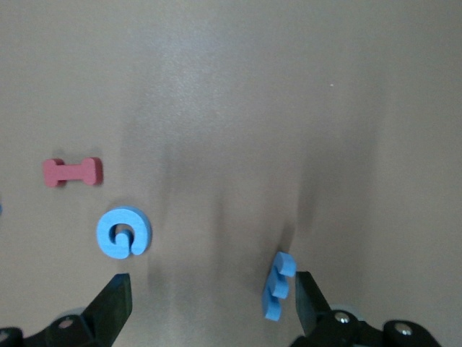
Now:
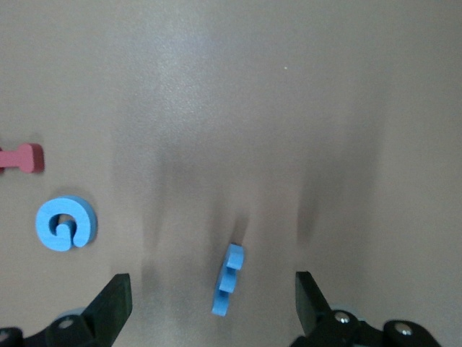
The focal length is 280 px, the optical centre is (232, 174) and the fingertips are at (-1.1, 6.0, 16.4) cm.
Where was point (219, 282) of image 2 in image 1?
[269, 288]
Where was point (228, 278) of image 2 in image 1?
[281, 285]
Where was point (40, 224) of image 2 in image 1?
[100, 233]
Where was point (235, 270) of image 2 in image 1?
[286, 277]
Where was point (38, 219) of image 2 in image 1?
[99, 228]
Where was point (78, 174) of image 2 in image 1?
[135, 186]
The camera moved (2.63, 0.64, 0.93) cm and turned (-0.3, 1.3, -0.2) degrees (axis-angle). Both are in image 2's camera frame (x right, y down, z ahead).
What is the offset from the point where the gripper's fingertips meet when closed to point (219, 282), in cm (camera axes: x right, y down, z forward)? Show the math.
In image 1: (269, 288)
Lens distortion: small
With the camera's turn undone = (269, 288) rotated by (0.3, -1.3, 0.2) degrees = (262, 286)
Shift in x = 262 - 219 = 43 px
Pixels from centre = 262 - 232 = 30 px
Depth = (focal length * move right - pixels from centre * move ahead) / shift = (280 * 2.63 - 30 * 0.93) / 43 = (736.4 - 27.9) / 43 = 708.5 / 43 = 16.5 cm
Right of the camera = (x - centre x) * depth / focal length = (219 - 232) * 16.5 / 280 = -0.8 cm
Down from the camera = (y - centre y) * depth / focal length = (282 - 174) * 16.5 / 280 = 6.4 cm
Offset = (right, down, depth) - fingertips = (-0.8, 6.4, 16.5) - (-1.1, 6.0, 16.4) = (0.3, 0.4, 0.1) cm
Is that point where the fingertips would close? yes
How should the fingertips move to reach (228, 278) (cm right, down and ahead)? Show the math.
In image 1: (281, 285)
Lens distortion: small
With the camera's turn undone = (281, 285) rotated by (0.3, -1.3, 0.2) degrees = (274, 283)
Shift in x = 274 - 228 = 46 px
Pixels from centre = 274 - 232 = 42 px
Depth = (focal length * move right - pixels from centre * move ahead) / shift = (280 * 2.63 - 42 * 0.93) / 46 = (736.4 - 39.06) / 46 = 697.34 / 46 = 15.2 cm
Right of the camera = (x - centre x) * depth / focal length = (228 - 232) * 15.2 / 280 = -0.2 cm
Down from the camera = (y - centre y) * depth / focal length = (278 - 174) * 15.2 / 280 = 5.6 cm
Offset = (right, down, depth) - fingertips = (-0.2, 5.6, 15.2) - (-1.1, 6.0, 16.4) = (0.9, -0.4, -1.2) cm
Is that point where the fingertips would close? yes
